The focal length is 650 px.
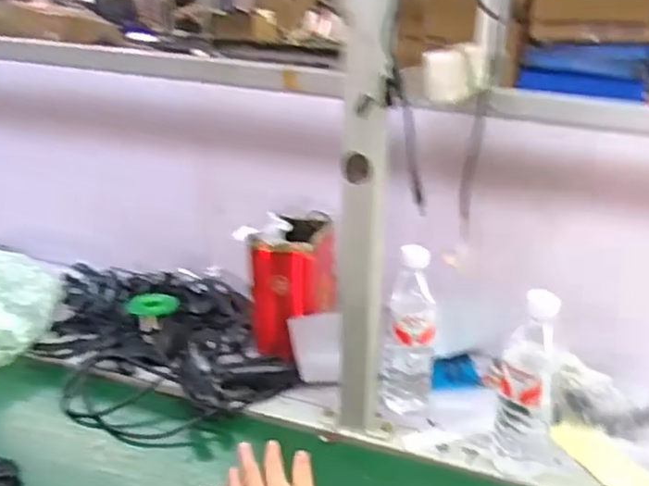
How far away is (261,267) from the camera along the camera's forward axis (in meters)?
0.934

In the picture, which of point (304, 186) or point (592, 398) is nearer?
point (592, 398)

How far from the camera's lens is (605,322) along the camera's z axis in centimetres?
91.4

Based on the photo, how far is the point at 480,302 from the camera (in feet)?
3.227

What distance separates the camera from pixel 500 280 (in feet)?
3.183

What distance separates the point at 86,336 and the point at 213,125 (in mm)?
433

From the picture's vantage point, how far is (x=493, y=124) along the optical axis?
2.974 ft

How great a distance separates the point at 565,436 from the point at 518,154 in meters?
0.400

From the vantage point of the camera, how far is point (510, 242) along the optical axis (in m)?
0.955

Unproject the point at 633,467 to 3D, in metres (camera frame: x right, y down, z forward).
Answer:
(0.388, 0.281, 0.745)

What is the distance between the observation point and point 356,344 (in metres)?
0.774

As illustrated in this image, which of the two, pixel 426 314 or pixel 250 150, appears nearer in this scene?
pixel 426 314

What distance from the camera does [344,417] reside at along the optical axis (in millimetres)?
816

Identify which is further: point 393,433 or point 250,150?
point 250,150

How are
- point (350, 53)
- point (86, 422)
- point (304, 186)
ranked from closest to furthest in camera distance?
point (350, 53) → point (86, 422) → point (304, 186)

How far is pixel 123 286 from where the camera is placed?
122.9cm

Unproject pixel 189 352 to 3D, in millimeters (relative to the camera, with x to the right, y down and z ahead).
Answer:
(-181, 152, 906)

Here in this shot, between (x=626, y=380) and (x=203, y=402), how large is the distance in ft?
1.998

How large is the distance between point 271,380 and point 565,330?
0.441 m

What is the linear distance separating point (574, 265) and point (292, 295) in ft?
1.372

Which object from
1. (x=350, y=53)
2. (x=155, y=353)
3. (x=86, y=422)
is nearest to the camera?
(x=350, y=53)

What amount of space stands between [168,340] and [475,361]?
1.542ft

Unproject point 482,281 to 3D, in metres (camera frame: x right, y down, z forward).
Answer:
(0.245, 0.060, 0.976)
